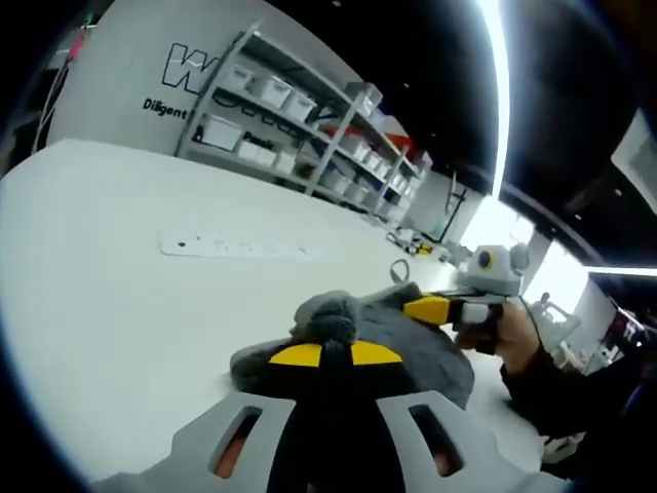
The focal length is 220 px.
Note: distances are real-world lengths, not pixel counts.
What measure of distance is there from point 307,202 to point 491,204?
18.699 ft

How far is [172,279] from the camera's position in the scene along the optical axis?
0.567ft

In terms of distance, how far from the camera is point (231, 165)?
2.20 meters

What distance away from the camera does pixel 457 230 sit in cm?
513.2

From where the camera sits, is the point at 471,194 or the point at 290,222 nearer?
the point at 290,222

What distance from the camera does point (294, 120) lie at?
1823 mm

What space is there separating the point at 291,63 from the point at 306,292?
2.27 meters

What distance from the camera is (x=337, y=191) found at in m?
3.00

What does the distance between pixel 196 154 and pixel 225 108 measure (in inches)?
23.33

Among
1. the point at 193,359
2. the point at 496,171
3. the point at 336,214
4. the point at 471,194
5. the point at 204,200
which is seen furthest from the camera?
the point at 471,194

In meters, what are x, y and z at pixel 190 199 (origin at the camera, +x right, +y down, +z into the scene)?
(-0.283, -0.092, 0.360)

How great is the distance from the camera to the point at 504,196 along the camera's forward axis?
422.8 cm

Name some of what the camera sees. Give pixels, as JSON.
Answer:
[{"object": "table", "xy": [92, 298]}]

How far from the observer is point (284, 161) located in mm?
2354

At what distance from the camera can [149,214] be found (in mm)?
237

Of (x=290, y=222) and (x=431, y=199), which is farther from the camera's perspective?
(x=431, y=199)

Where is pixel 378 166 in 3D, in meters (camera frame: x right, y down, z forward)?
(0.718, -1.238, 3.194)

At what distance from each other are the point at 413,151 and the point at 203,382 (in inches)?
209.87
